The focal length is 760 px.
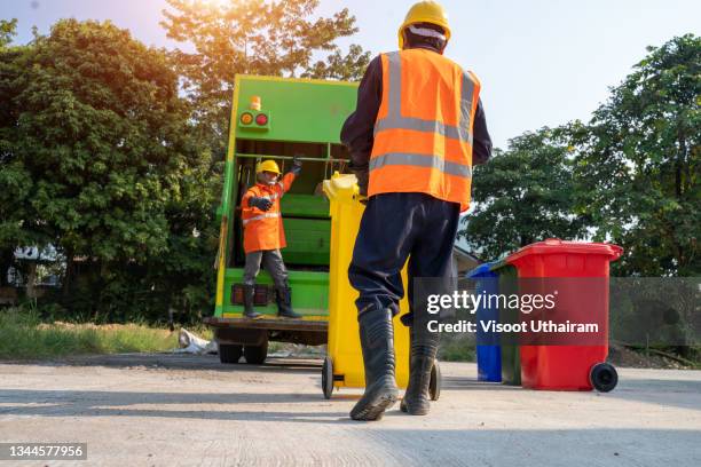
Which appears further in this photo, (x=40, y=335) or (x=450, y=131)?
(x=40, y=335)

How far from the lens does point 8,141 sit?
21.5 meters

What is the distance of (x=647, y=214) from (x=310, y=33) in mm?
12575

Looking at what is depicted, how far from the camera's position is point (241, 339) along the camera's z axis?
8.05 metres

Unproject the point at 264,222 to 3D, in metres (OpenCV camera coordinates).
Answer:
(-0.88, -0.11, 7.77)

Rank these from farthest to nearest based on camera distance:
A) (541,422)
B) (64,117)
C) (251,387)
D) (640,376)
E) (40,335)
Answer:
(64,117) > (640,376) > (40,335) > (251,387) > (541,422)

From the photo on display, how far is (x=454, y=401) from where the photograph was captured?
442cm

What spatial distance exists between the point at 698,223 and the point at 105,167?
619 inches

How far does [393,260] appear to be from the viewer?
326 cm

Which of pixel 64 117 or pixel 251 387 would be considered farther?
pixel 64 117

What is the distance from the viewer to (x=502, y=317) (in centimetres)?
739

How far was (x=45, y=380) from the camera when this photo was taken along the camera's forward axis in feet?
16.7

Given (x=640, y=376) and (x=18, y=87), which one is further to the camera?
(x=18, y=87)

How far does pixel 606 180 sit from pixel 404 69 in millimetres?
19165

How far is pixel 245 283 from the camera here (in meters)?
7.68

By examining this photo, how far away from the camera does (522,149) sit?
35.6 meters

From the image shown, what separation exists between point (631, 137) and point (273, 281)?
605 inches

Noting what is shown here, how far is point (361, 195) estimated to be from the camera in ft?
12.4

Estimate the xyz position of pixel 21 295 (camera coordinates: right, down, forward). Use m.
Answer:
(-9.89, 1.87, 22.89)

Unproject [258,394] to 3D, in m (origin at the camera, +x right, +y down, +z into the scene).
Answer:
(-0.57, 0.99, 4.68)

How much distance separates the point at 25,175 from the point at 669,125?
56.1ft

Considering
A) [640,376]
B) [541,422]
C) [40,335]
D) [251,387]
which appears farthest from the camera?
[640,376]

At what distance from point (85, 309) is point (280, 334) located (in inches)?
586
